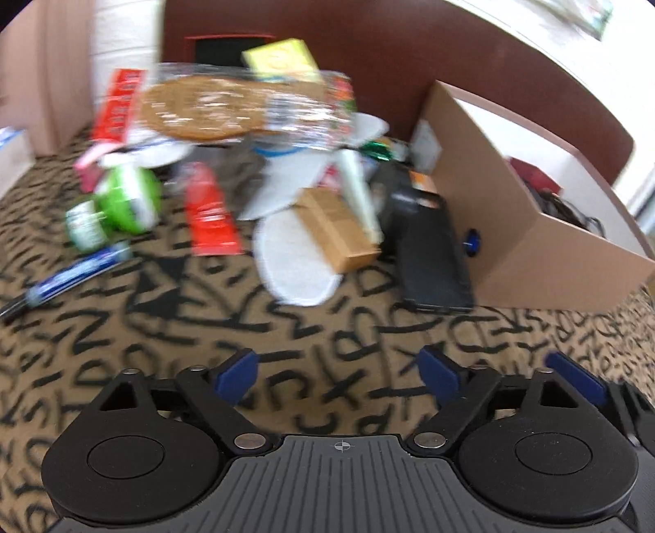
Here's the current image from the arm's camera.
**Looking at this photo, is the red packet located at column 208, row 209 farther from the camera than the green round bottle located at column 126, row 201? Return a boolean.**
True

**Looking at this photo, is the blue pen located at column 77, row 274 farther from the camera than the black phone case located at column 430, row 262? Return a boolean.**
False

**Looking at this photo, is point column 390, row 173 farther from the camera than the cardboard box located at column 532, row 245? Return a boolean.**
True

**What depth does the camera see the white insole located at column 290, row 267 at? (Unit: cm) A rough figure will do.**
23 cm

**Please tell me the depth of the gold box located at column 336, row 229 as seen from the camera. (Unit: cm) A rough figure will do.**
24 cm

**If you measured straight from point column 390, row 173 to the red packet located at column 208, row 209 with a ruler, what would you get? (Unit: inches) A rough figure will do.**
6 in

